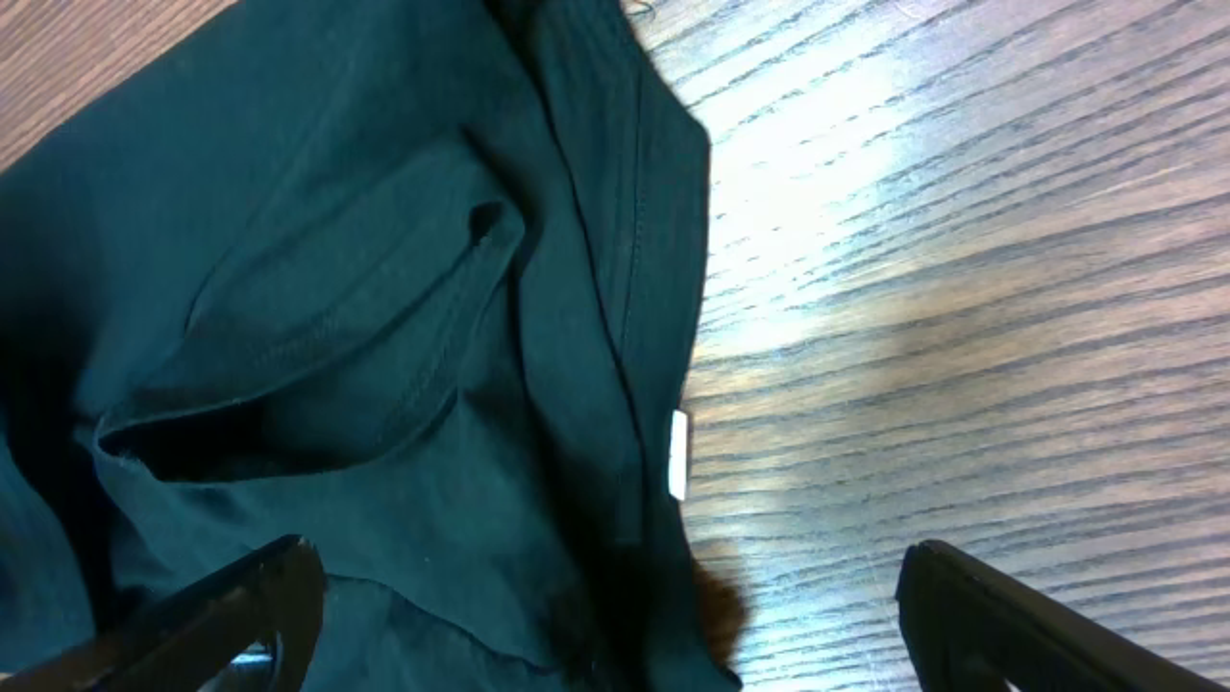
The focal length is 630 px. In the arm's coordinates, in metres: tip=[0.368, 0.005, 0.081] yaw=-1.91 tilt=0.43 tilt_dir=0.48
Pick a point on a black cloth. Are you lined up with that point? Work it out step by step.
Black cloth: at (352, 233)
Going straight down, the gripper lands at: (711, 423)
Offset right in the picture ≈ -0.115 m
Offset up in the picture ≈ 0.055 m
Picture right, in the arm's axes = (cos(yaw), sin(yaw)) = (cos(-1.91), sin(-1.91)) = (-0.333, -0.943)
Picture up, in the arm's axes = (-sin(yaw), cos(yaw)) = (0.943, -0.333)
Move = offset right · picture right + offset up · picture up = -0.115 · (-0.333, -0.943) + 0.055 · (0.943, -0.333) = (0.090, 0.090) m
Target = tip + move = (0.368, 0.005) + (0.090, 0.090) = (0.458, 0.095) m
Length of the move = √(0.090² + 0.090²) = 0.127 m
Lined up (within 0.02 m)? 0.127 ≥ 0.02, so no
